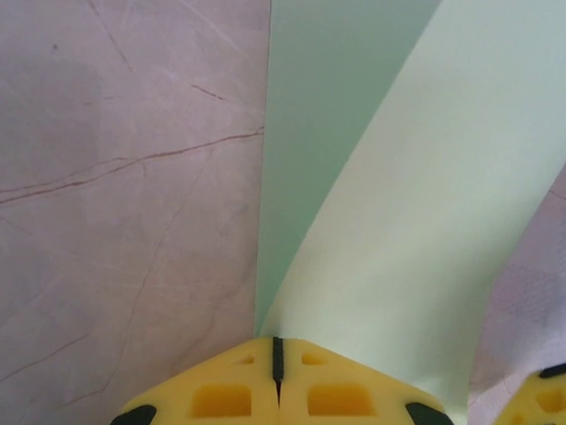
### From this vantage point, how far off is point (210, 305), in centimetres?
About 8.3 cm.

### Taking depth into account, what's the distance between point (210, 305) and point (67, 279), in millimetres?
About 28 mm.

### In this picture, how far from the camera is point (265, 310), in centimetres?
About 9.1 cm.

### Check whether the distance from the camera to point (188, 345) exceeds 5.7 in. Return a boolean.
False

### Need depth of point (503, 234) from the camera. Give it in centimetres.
About 14.8 cm.

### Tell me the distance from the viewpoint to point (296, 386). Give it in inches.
About 2.6 in.

